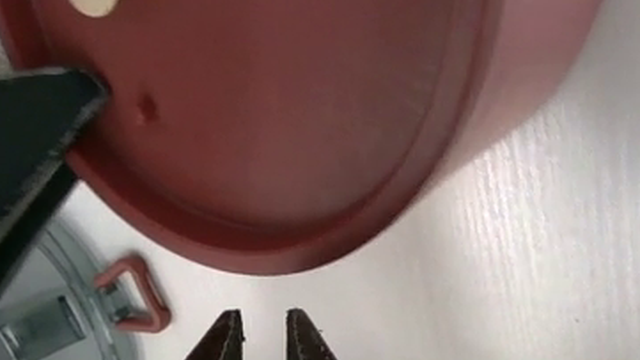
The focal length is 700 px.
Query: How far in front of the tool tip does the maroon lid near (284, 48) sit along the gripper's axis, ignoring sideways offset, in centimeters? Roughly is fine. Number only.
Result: 4
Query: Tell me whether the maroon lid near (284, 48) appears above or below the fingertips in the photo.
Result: above
